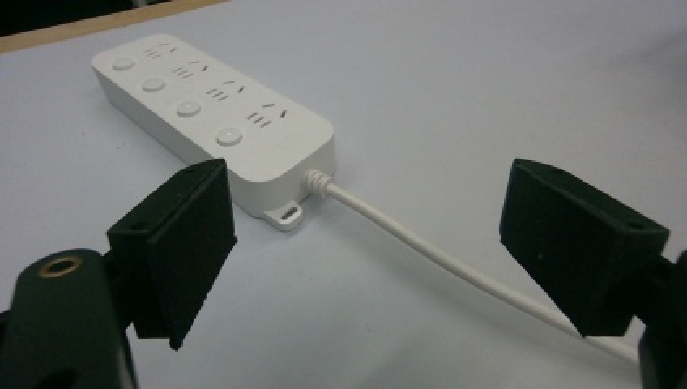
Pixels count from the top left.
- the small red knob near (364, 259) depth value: not in view
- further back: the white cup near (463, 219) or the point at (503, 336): not in the image
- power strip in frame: YES
